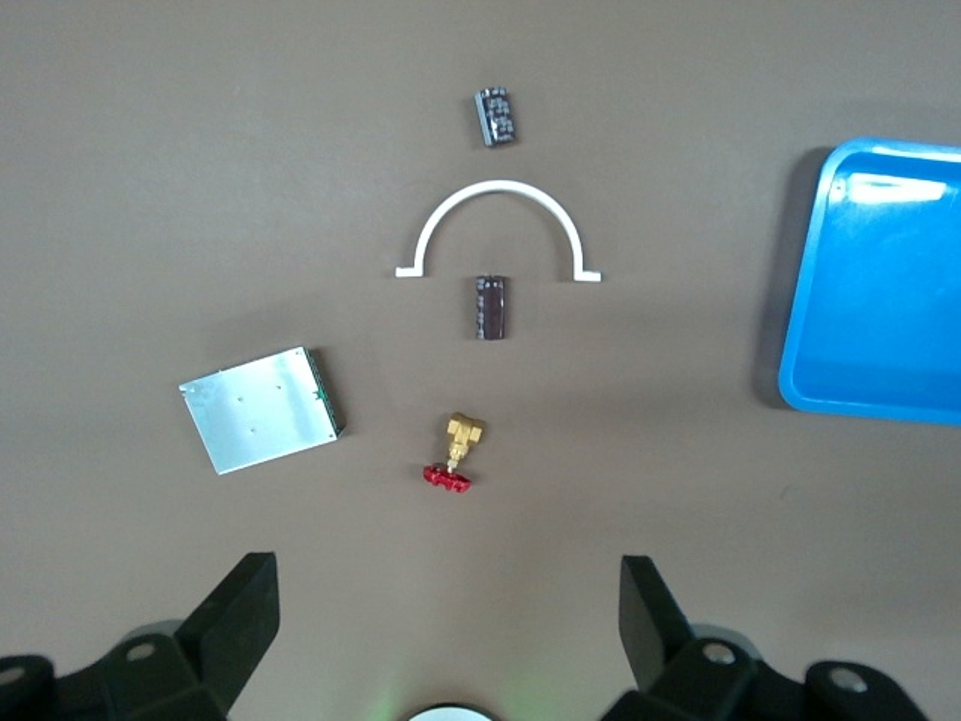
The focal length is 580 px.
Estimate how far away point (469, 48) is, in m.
0.540
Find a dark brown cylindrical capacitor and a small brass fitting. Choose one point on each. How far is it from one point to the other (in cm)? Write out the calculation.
Dark brown cylindrical capacitor: pixel (488, 284), depth ≈ 56.2 cm
Small brass fitting: pixel (466, 428), depth ≈ 59.5 cm
Gap across the image ≈ 14.4 cm
Depth gap = 59.5 − 56.2 = 3.3 cm
Straight-line distance = √(gap across the image² + depth gap²) = √(14.4² + 3.3²) = 14.8 cm
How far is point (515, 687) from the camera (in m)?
0.682
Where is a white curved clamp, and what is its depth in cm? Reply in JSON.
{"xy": [491, 187], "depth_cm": 54.3}
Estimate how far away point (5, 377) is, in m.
0.595
